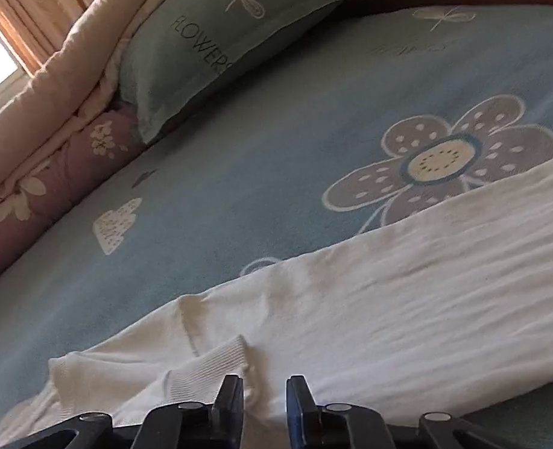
Measured in 3D, the distance from the spot at [38, 143] to the spot at [161, 410] is 0.763 m.
Looking at the spot at [455, 160] and the spot at [254, 163], the one further back is the spot at [254, 163].
In camera coordinates, the spot at [161, 410] has a depth of 0.089 m.
